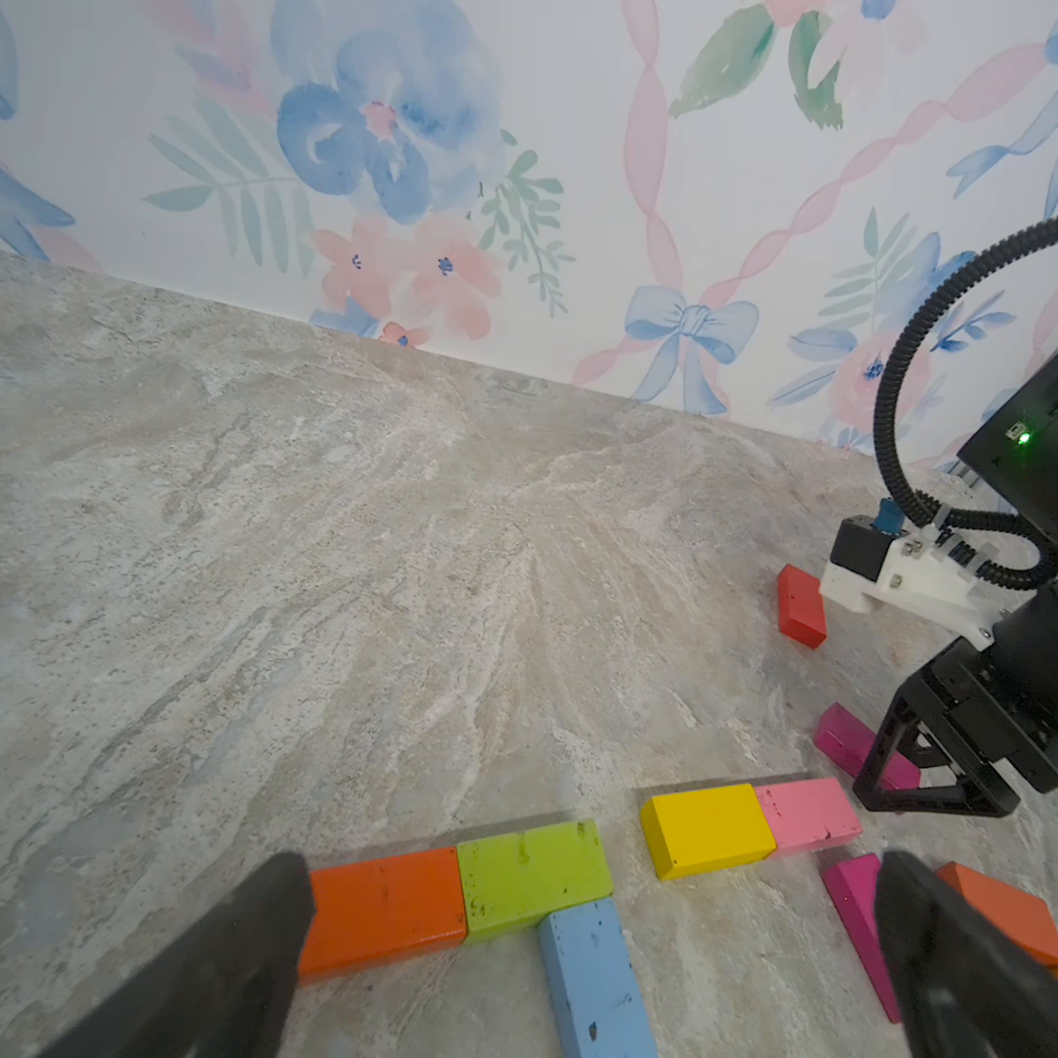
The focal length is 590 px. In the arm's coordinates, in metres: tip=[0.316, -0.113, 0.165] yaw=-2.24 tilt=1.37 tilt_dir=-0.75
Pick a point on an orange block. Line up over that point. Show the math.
Orange block: at (385, 905)
Spot straight below the gripper: below the image
Offset right in the image: about -0.024 m
Offset up in the image: about 0.040 m
Image right, in the arm's axes = (cos(yaw), sin(yaw)) = (cos(-2.24), sin(-2.24)) = (-0.620, -0.784)
Image up, in the arm's axes = (-sin(yaw), cos(yaw)) = (0.784, -0.620)
Move = offset right * image right + offset up * image up = -0.024 * (-0.620, -0.784) + 0.040 * (0.784, -0.620) = (0.046, -0.006) m
Target = tip + move = (0.316, -0.113) + (0.046, -0.006) = (0.362, -0.119) m
Length of the move = sqrt(0.046^2 + (-0.006)^2) = 0.046 m
Already lined up (within 0.02 m)? 0.046 >= 0.02, so no
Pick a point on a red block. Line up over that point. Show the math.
Red block: at (801, 606)
Spot straight below the gripper: below the image
Offset right in the image: about 0.204 m
Offset up in the image: about 0.245 m
Image right, in the arm's axes = (cos(yaw), sin(yaw)) = (cos(-2.24), sin(-2.24)) = (-0.620, -0.784)
Image up, in the arm's axes = (-sin(yaw), cos(yaw)) = (0.784, -0.620)
Move = offset right * image right + offset up * image up = 0.204 * (-0.620, -0.784) + 0.245 * (0.784, -0.620) = (0.066, -0.312) m
Target = tip + move = (0.316, -0.113) + (0.066, -0.312) = (0.382, -0.425) m
Length of the move = sqrt(0.066^2 + (-0.312)^2) = 0.319 m
Already lined up (within 0.02 m)? 0.319 >= 0.02, so no
